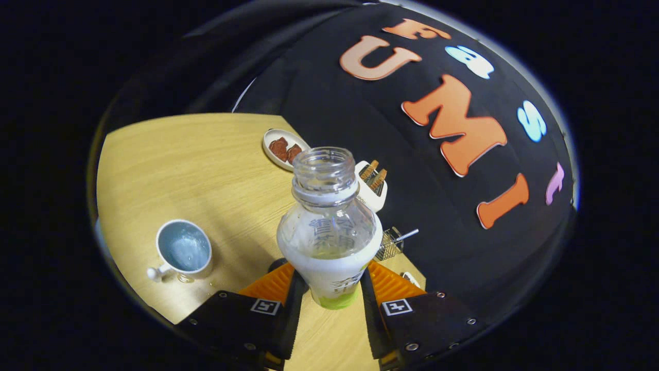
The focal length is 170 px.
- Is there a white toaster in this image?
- nope
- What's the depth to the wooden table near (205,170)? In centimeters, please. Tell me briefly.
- Looks like 28.9 cm.
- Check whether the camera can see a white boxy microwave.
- nope
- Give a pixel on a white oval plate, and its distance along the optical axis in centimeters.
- (271,138), 55.5 cm
